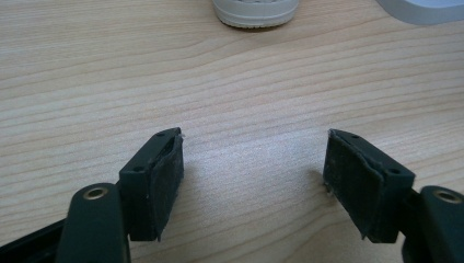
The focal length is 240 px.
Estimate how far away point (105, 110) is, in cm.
12.3
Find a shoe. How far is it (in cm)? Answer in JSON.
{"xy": [245, 13], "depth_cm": 14.2}
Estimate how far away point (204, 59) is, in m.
0.141
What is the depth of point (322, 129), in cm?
11.8
